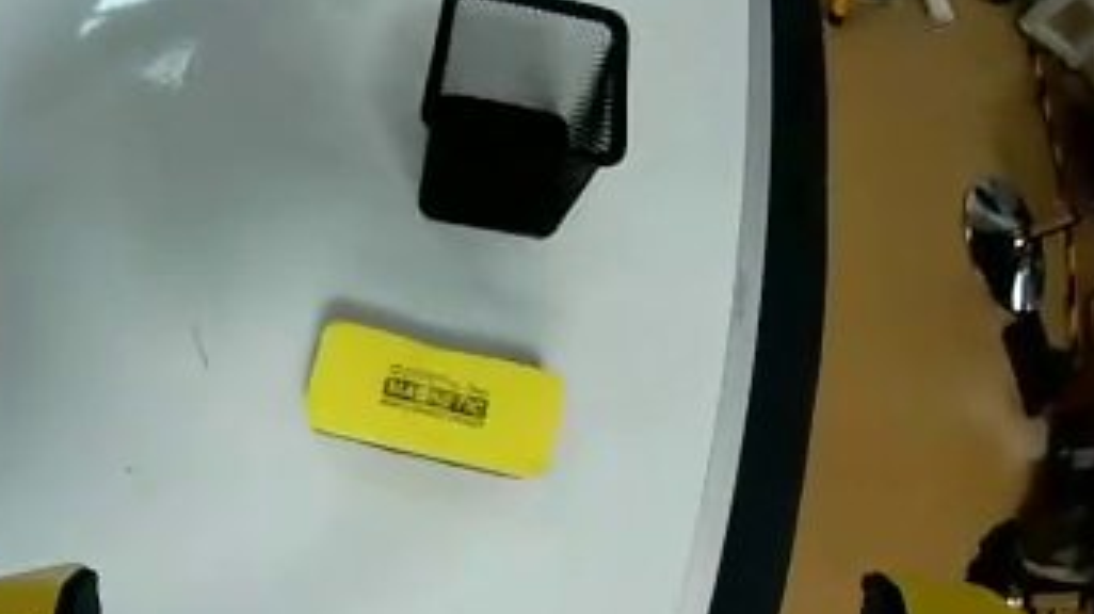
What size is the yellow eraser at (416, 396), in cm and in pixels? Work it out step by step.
Real size: about 11.0 cm
Endpoints: (312, 371), (557, 430)
Apparent size = sqrt((557 - 312)^2 + (430 - 371)^2) = 252 px
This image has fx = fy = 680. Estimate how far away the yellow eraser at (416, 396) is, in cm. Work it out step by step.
Distance from the camera = focal length * real size / apparent size = 680 * 11.0 / 252 = 29.7 cm
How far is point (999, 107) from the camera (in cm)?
153.7
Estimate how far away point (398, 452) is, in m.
0.297
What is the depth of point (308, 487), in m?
0.295
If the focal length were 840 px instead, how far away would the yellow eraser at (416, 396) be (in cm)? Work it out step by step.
Distance from the camera = focal length * real size / apparent size = 840 * 11.0 / 252 = 36.7 cm
